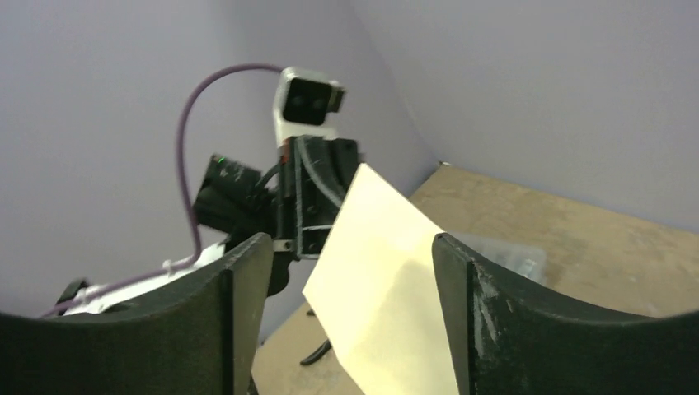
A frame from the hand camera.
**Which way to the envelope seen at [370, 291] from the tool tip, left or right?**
right

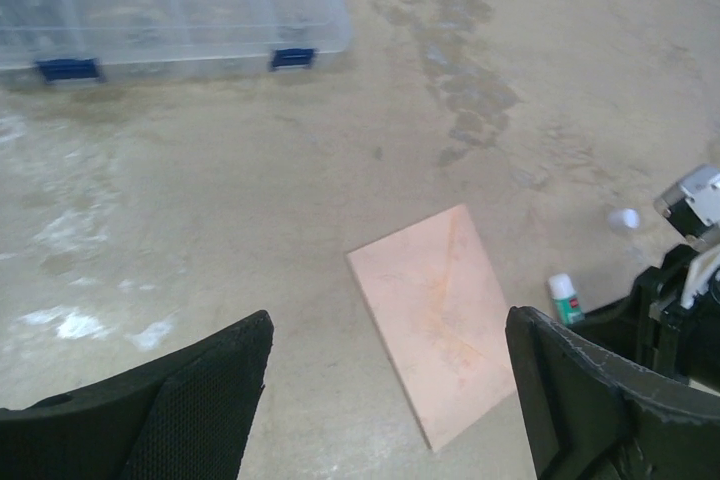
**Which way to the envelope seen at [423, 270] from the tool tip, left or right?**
right

